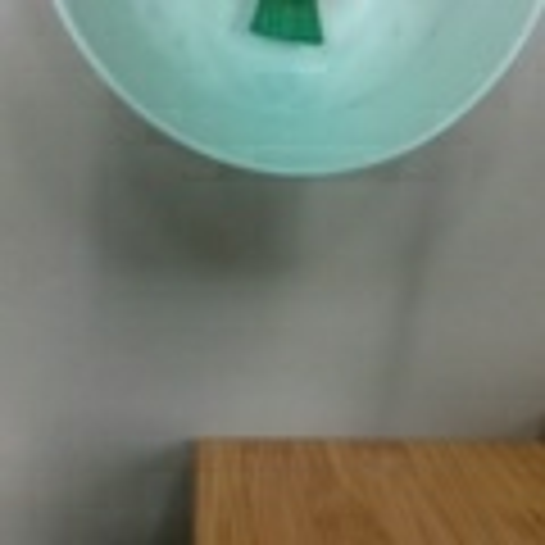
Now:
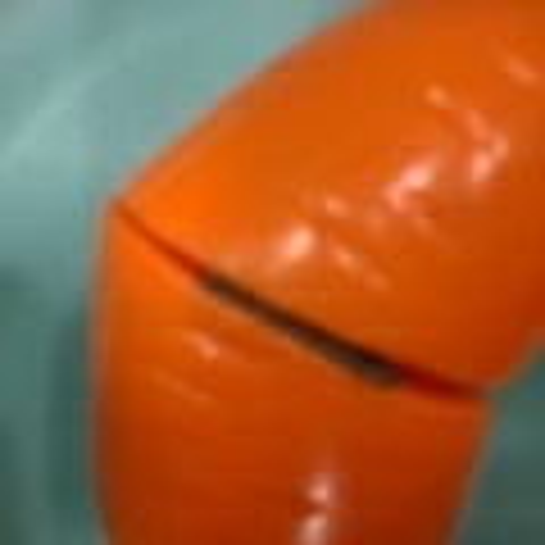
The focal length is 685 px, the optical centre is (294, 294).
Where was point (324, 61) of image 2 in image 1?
out of view
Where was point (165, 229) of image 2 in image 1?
out of view
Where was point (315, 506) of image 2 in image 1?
out of view
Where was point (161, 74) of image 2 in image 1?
out of view
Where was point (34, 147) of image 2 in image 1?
out of view
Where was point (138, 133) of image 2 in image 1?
out of view
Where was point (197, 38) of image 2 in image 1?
out of view
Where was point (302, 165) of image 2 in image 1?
out of view
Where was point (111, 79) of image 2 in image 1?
out of view
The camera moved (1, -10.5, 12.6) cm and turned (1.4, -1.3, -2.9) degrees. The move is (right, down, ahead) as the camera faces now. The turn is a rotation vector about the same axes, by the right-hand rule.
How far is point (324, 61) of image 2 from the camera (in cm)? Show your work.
Same point in image 1: out of view, so can't triangulate
Depth ≈ 4.8 cm
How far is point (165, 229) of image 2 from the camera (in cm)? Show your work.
Same point in image 1: out of view, so can't triangulate
Depth ≈ 4.7 cm
